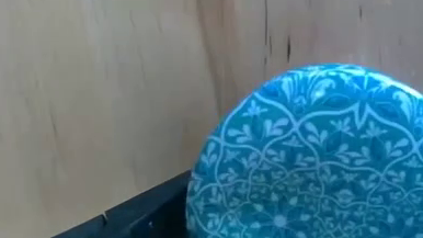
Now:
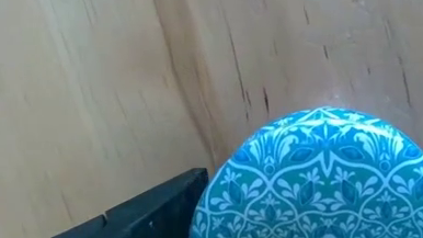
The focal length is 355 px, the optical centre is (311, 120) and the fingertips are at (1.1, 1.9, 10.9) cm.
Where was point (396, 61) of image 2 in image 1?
out of view
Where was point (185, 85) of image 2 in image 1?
[206, 14]
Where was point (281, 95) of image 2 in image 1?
[304, 47]
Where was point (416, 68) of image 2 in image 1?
out of view
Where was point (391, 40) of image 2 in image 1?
out of view
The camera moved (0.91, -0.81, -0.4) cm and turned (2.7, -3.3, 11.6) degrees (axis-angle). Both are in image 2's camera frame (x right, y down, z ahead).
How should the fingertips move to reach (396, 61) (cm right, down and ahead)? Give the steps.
Same point in image 1: out of view, so can't triangulate
Depth by eye ~ 10.0 cm
Right of the camera = (x - centre x) * depth / focal length = (396 - 311) * 10.0 / 355 = 2.4 cm
Down from the camera = (y - centre y) * depth / focal length = (61 - 120) * 10.0 / 355 = -1.7 cm
From the fingertips = (right, down, depth) - fingertips = (2.4, -1.7, 10.0) - (1.1, 1.9, 10.9) = (1.3, -3.6, -0.9) cm
Between the fingers? no
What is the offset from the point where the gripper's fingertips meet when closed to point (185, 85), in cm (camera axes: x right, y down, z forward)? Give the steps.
Same point in image 1: (206, 14)
Lens distortion: small
Corrected for the turn = (206, 14) rotated by (-2.7, 3.3, -11.6) degrees = (212, 54)
Parallax in y = 54 - 85 = -31 px
Pixels from centre = 54 - 120 = -66 px
Depth = (focal length * move down - pixels from centre * move ahead) / parallax = (355 * (-0.81) - (-66) * (-0.4)) / (-31) = (-287.55 - 26.4) / (-31) = -313.95 / (-31) = 10.1 cm
Right of the camera = (x - centre x) * depth / focal length = (185 - 311) * 10.1 / 355 = -3.6 cm
Down from the camera = (y - centre y) * depth / focal length = (85 - 120) * 10.1 / 355 = -1.0 cm
From the fingertips = (right, down, depth) - fingertips = (-3.6, -1.0, 10.1) - (1.1, 1.9, 10.9) = (-4.7, -2.9, -0.8) cm
Between the fingers? no
